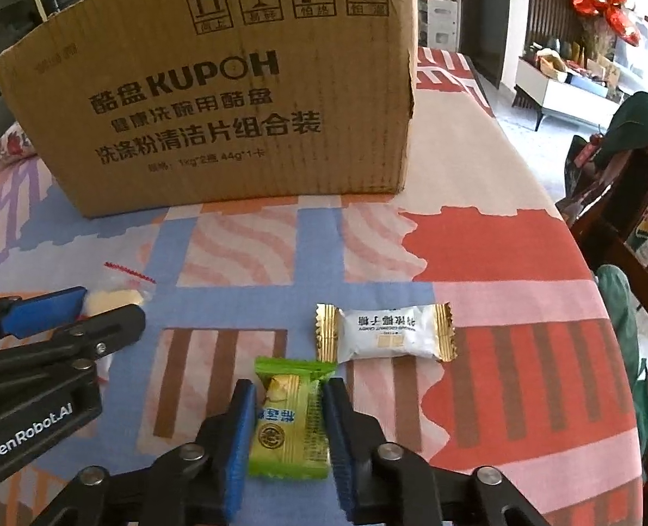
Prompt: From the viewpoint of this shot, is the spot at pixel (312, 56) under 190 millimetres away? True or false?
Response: True.

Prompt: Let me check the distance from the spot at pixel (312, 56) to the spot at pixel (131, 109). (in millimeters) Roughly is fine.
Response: distance from the spot at pixel (312, 56) to the spot at pixel (131, 109) is roughly 95 millimetres

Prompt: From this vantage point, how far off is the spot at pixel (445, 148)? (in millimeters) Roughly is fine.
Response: Measured from the camera, the spot at pixel (445, 148) is 227 millimetres away.

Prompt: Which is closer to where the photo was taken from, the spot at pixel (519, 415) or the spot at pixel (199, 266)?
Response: Comparing how far the spot at pixel (519, 415) and the spot at pixel (199, 266) are from the camera, the nearer is the spot at pixel (519, 415).

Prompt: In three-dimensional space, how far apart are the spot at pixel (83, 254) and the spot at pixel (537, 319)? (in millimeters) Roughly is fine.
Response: Taking depth into account, the spot at pixel (83, 254) and the spot at pixel (537, 319) are 271 millimetres apart.

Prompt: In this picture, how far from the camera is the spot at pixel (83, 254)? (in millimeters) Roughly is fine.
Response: Relative to the camera, the spot at pixel (83, 254) sits at a depth of 185 millimetres.

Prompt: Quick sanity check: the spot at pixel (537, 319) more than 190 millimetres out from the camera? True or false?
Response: False.

